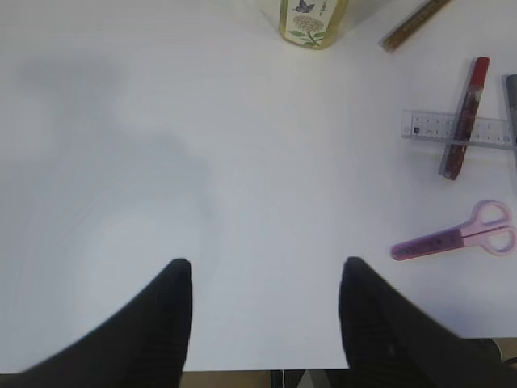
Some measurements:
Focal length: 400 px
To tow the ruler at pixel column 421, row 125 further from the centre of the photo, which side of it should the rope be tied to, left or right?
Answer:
right
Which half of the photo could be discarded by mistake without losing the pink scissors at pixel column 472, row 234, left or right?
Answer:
left
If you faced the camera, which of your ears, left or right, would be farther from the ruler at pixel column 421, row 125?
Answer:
right
